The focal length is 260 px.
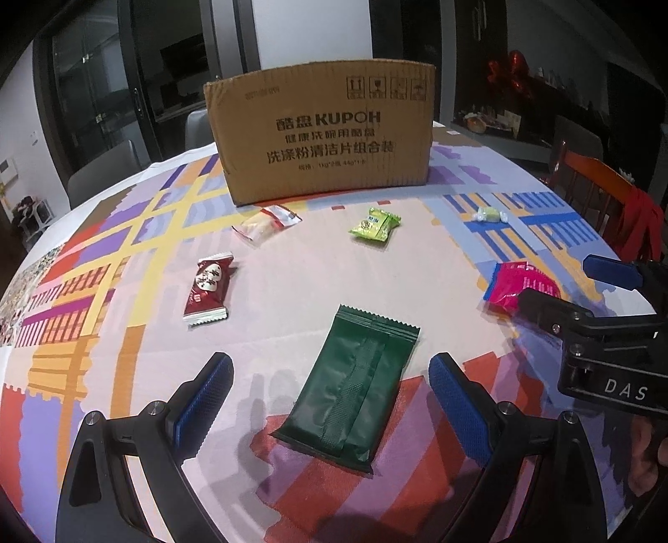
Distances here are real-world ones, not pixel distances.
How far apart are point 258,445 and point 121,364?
0.447 feet

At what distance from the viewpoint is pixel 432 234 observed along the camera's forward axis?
0.22m

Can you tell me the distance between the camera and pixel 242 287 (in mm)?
195

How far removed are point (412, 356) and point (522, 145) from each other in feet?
9.36

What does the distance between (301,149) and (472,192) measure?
0.21 m

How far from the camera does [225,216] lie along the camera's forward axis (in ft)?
0.90

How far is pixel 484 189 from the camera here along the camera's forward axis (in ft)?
0.93

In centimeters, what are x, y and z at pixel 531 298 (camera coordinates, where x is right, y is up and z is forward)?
(11.1, -0.8, 11.0)

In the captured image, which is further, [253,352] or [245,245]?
[245,245]

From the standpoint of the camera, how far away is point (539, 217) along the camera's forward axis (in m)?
0.24

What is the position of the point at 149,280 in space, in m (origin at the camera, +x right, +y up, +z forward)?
(-0.182, 0.003, 0.212)

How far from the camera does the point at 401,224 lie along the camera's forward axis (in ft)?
0.77

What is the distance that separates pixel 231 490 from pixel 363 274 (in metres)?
0.17

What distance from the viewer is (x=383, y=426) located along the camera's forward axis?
0.12 m

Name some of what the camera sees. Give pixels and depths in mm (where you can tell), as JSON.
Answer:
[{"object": "lime green packet", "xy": [375, 223], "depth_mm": 217}, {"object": "clear-and-red wrapper", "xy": [267, 223]}, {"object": "pink packet", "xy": [517, 286], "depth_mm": 142}, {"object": "dark green packet", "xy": [352, 388], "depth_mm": 128}, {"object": "red packet", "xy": [208, 288], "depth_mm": 173}, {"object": "cardboard box", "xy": [321, 133], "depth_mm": 226}]

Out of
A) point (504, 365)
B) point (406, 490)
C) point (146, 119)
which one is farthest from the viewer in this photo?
point (146, 119)

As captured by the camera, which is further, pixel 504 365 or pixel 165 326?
pixel 165 326

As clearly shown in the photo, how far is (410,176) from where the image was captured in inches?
10.68
